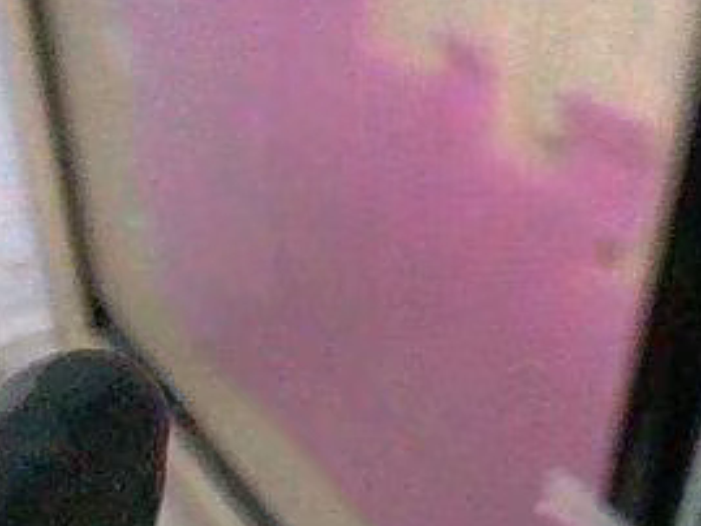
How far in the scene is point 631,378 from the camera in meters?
0.435

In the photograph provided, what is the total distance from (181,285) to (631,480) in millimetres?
535

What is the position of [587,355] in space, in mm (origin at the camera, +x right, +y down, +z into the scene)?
(104, 41, 459)

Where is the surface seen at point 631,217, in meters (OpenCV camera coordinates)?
(0.110, -0.017, 0.413)

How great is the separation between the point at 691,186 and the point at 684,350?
6.8 cm

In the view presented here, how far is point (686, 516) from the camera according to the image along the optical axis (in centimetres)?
44.6

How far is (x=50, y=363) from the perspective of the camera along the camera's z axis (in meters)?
0.095

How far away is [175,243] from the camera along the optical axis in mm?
886

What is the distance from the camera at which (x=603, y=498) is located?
18.70 inches

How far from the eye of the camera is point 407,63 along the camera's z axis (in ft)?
1.697

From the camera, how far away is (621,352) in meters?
0.439

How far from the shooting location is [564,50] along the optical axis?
1.387 feet

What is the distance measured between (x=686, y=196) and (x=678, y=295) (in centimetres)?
4.1
